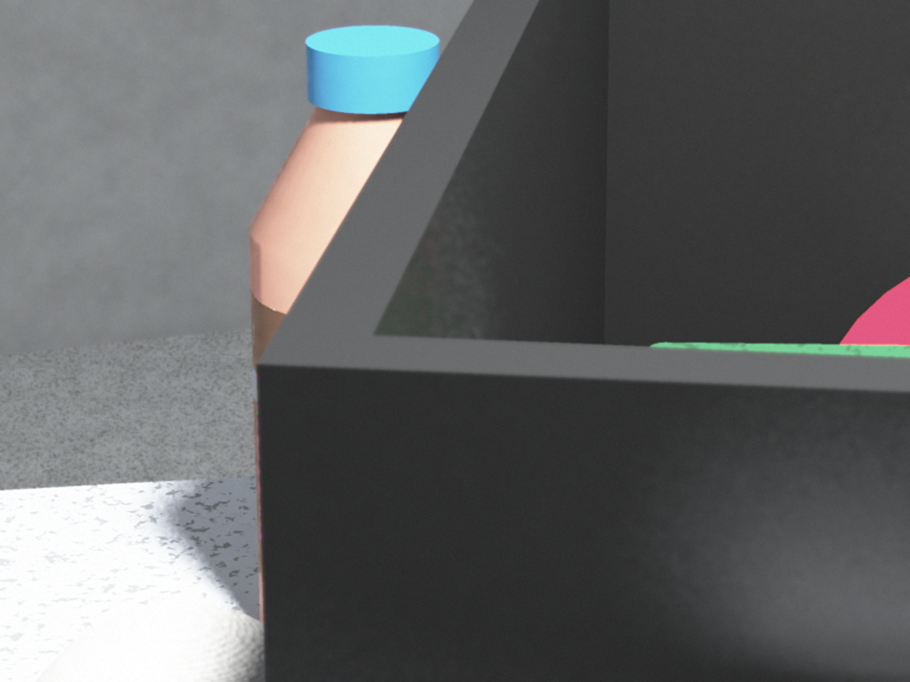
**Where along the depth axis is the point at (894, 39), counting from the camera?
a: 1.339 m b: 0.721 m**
b

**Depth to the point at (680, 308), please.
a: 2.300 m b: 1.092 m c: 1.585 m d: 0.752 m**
d

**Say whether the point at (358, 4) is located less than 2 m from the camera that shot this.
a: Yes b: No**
b

